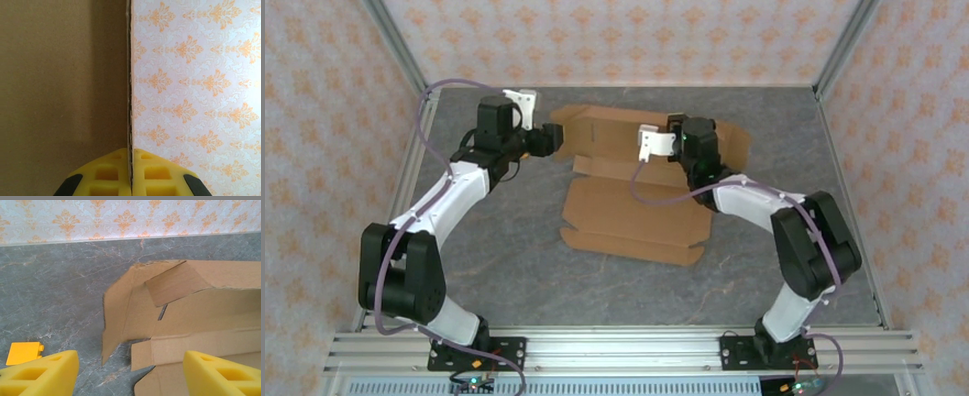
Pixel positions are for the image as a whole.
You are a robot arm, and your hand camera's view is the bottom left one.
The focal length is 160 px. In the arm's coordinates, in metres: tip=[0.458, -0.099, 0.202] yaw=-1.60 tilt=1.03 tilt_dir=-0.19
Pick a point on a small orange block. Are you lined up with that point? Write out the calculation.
Small orange block: at (23, 352)
Going straight down, the gripper lands at: (102, 383)
Gap right in the picture ≈ -0.120 m
Gap up in the picture ≈ 0.038 m
Picture right, in the arm's axes = (cos(yaw), sin(yaw)) = (cos(-1.60), sin(-1.60)) = (-0.029, -1.000)
Picture up, in the arm's axes = (-sin(yaw), cos(yaw)) = (1.000, -0.029)
Move = gap right × picture right + gap up × picture up = -0.120 × (-0.029, -1.000) + 0.038 × (1.000, -0.029) = (0.041, 0.119) m
Target = tip + move = (0.458, -0.099) + (0.041, 0.119) = (0.499, 0.020) m
Distance to move = √(0.041² + 0.119²) = 0.126 m
Lined up (within 0.02 m)? 0.126 ≥ 0.02, so no
